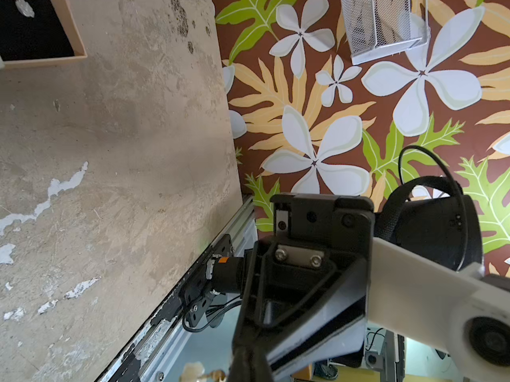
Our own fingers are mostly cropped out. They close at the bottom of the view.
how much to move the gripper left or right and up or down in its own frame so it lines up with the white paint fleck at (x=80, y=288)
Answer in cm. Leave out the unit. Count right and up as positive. -17, -10
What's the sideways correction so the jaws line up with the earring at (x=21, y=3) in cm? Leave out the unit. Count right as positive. -17
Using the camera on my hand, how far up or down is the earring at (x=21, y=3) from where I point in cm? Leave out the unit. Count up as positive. 13
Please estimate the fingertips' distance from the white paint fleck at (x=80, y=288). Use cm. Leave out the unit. 24
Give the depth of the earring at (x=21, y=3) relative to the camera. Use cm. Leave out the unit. 20
